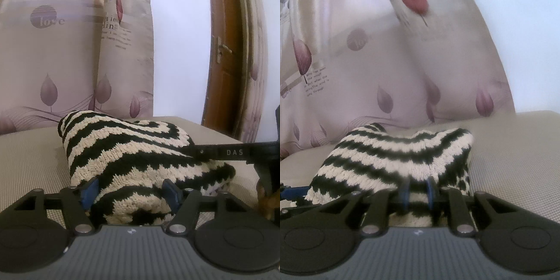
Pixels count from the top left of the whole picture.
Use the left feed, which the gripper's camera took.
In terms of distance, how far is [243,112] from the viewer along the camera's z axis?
989mm

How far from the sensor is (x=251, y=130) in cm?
110.2

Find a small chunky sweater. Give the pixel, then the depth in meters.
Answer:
[133,155], 0.157 meters

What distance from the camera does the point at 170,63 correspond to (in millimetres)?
603

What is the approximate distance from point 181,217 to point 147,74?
550 mm

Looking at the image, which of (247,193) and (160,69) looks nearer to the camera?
(247,193)

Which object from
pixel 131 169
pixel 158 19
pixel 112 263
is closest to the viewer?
pixel 112 263

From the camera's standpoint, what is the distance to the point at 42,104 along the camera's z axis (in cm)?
38.7

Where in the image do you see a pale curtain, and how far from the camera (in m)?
(47,64), 0.350 m

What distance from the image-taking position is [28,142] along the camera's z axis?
30.8 cm

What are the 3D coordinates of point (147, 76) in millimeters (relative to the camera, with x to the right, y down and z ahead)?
(30, -226, 552)

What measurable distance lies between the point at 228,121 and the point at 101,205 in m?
1.17

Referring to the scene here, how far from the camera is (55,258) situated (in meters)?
0.04

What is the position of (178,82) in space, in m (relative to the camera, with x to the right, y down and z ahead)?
(0.168, -0.252, 0.667)

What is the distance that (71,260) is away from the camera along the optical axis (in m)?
0.04

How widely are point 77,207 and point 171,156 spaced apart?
13.3cm

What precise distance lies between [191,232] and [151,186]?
0.08 metres

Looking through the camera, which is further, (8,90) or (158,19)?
(158,19)

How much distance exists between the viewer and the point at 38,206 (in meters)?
0.07
